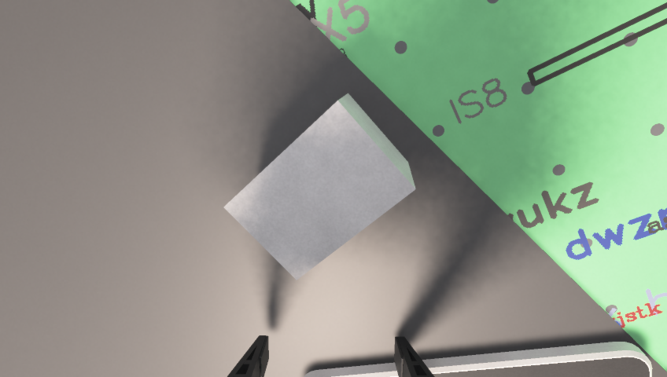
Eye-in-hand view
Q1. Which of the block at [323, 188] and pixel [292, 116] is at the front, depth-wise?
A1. The block at [323, 188]

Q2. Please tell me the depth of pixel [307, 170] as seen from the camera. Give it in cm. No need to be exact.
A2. 11 cm

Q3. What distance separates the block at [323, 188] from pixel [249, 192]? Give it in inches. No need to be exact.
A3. 1 in

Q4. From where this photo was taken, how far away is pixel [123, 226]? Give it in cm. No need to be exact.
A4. 16 cm

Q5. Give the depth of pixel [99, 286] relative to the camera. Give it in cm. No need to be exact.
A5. 18 cm

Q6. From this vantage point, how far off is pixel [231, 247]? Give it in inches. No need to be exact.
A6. 6 in

